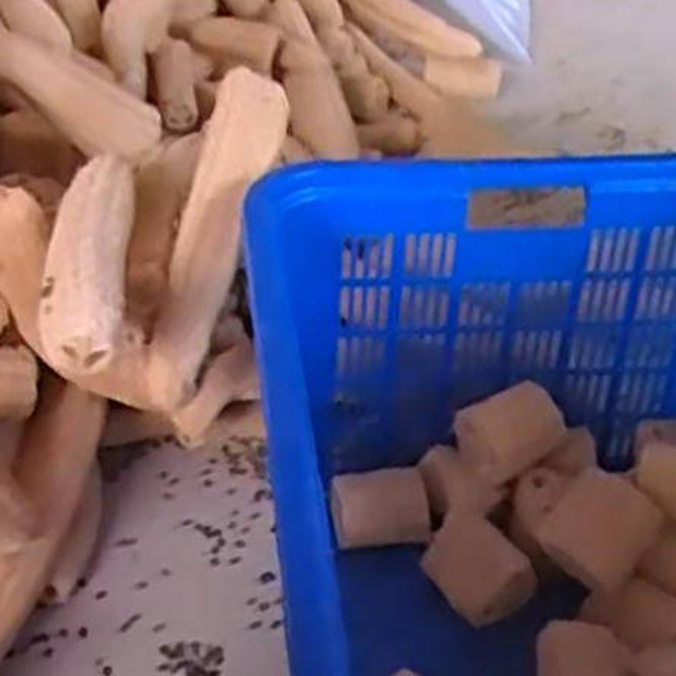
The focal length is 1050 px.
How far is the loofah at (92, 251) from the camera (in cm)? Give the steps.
Endpoints: (99, 155), (75, 375)
Physical span ≈ 20.7 cm
Span in the image = sqrt((99 - 75)^2 + (375 - 155)^2) = 221 px
Distance from the camera = focal length * physical span / span in the image = 1050 * 20.7 / 221 = 98.3 cm
